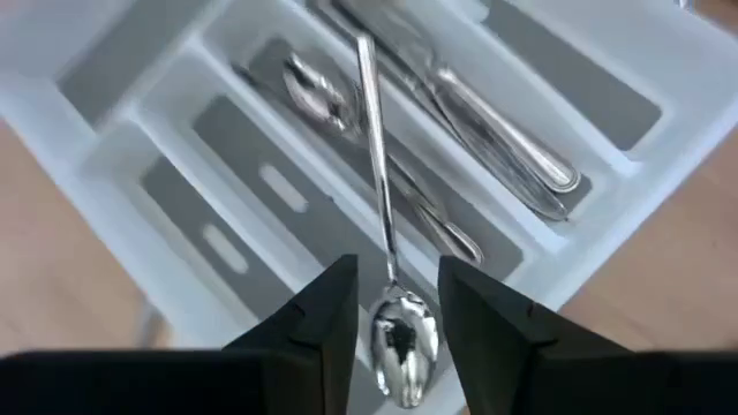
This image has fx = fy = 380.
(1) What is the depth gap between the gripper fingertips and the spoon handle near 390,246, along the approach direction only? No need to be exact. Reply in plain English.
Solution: Measured along the approach axis, the fingertips are short of the spoon handle near 390,246 by 5 inches.
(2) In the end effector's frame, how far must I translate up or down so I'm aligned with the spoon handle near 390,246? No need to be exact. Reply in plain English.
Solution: The gripper's vertical error to the spoon handle near 390,246, expressed in its own frame, is 2 inches down.
